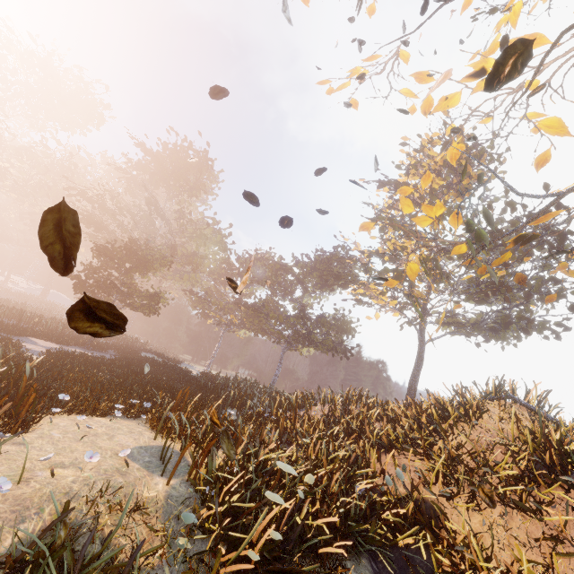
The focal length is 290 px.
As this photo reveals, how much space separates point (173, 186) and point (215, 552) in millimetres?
40214

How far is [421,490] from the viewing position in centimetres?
809

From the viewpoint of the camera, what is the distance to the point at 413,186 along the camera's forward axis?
111 ft

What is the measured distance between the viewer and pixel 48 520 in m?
4.10

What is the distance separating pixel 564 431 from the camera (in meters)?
7.85

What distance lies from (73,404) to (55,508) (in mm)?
5146

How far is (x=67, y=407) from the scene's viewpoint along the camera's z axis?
7.49m

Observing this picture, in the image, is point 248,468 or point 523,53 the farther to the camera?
point 248,468

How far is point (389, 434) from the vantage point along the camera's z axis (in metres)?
10.5

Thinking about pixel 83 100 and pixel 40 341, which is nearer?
pixel 40 341

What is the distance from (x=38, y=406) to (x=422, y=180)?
487 inches

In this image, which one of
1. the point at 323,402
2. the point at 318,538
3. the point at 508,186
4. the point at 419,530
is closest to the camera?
the point at 318,538

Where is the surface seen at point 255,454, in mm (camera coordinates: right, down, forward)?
(-767, 4030, 6914)

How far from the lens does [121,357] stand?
20.6 metres

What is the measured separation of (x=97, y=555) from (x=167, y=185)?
38961mm

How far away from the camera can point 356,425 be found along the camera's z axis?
11.2 meters

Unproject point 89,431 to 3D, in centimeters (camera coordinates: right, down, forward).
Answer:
(-471, 345, 684)

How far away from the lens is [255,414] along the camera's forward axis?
1281 centimetres

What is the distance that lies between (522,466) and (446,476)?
194 cm

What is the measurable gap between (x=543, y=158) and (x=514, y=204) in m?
18.0

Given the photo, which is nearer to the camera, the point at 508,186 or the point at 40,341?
the point at 508,186

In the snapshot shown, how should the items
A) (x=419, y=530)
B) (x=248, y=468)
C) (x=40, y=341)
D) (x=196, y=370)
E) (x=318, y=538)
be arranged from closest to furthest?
(x=318, y=538), (x=248, y=468), (x=419, y=530), (x=40, y=341), (x=196, y=370)

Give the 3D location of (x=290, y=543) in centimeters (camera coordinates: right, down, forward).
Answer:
(6, 466, 522)
